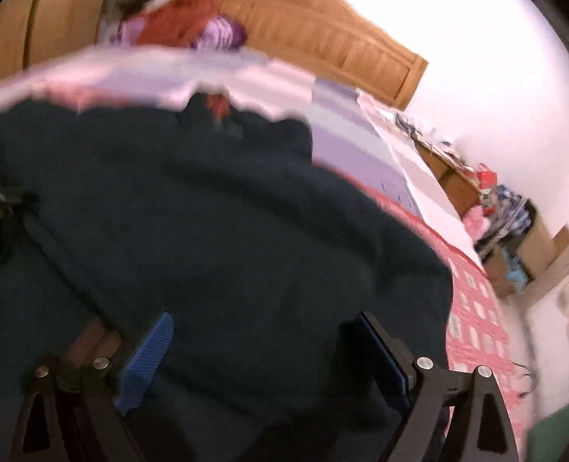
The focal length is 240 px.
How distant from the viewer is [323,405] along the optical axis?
0.316 feet

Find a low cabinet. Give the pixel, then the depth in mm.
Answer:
[457,189], 1522 mm

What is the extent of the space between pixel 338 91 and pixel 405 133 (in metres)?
0.497

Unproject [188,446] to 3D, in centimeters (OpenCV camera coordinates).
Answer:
(-4.1, 9.6, 6.8)

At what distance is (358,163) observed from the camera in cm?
49.9

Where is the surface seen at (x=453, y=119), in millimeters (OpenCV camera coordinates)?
(1379, -918, 1424)

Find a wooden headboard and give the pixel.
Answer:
(332, 40)

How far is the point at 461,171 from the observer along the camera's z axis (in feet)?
4.717

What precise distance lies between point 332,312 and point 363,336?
30 millimetres

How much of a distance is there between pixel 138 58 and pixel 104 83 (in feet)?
1.451

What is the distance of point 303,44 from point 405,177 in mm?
1408

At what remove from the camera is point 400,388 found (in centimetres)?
6.3

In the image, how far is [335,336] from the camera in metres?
0.123

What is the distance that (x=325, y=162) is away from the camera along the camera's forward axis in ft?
1.401

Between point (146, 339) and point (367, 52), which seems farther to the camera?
point (367, 52)

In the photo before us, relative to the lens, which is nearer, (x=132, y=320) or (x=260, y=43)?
(x=132, y=320)

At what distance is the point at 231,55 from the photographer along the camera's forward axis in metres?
1.100

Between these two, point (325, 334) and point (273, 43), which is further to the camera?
point (273, 43)

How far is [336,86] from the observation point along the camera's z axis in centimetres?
142.4
